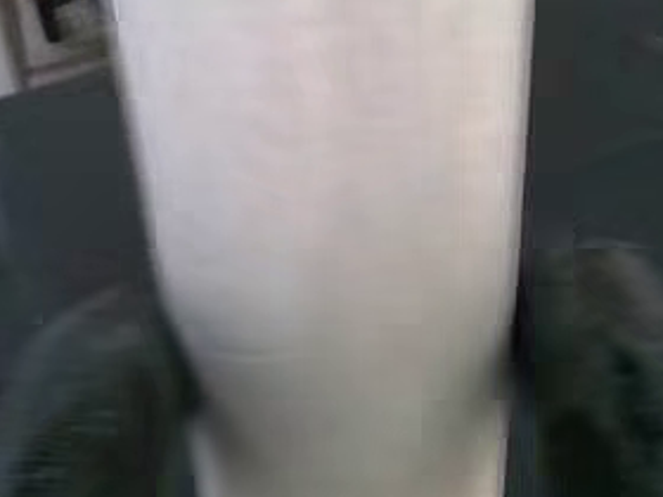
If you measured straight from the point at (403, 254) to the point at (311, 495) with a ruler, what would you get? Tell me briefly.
Roughly 1.2 inches in a straight line.
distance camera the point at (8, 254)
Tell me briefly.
Depth: 11.6 inches.
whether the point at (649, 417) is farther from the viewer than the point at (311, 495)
no
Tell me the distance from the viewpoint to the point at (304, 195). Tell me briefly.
Maybe 3.0 inches.
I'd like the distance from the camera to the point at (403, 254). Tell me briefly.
Somewhere near 3.1 inches.
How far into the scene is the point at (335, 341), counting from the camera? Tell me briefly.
That's 3.3 inches.
